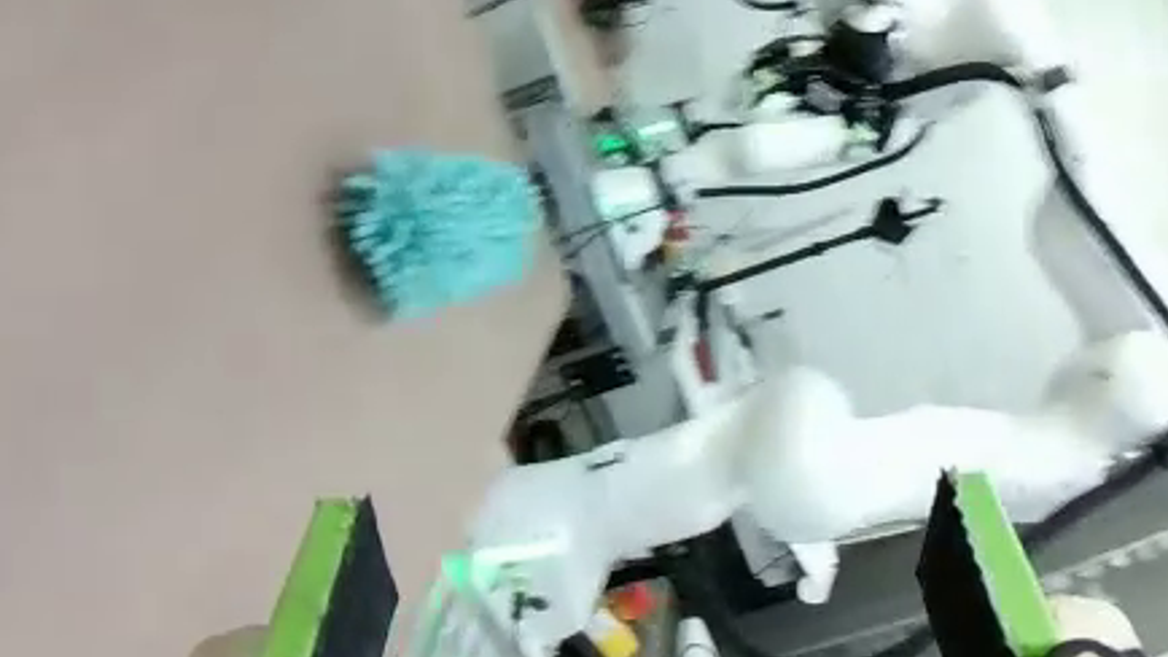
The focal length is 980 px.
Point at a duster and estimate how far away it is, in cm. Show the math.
Pixel: (437, 230)
Edges: (414, 148), (460, 303)
Apparent span = sqrt((460 - 414)**2 + (303 - 148)**2) = 162 px
Physical span ~ 11.7 cm
Depth = focal length * physical span / apparent span = 980 * 11.7 / 162 = 70.8 cm
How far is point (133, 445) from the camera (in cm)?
36.5
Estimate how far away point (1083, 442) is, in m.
0.929
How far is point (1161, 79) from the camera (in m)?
3.460
